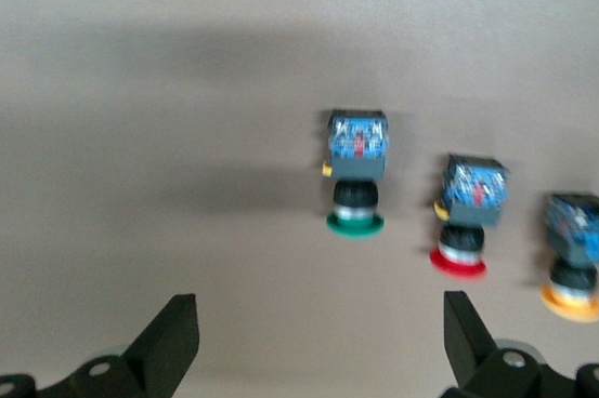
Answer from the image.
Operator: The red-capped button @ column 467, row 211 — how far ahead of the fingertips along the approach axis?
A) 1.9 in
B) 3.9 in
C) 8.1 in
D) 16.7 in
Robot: B)
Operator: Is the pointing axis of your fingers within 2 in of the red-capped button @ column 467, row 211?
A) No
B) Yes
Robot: A)
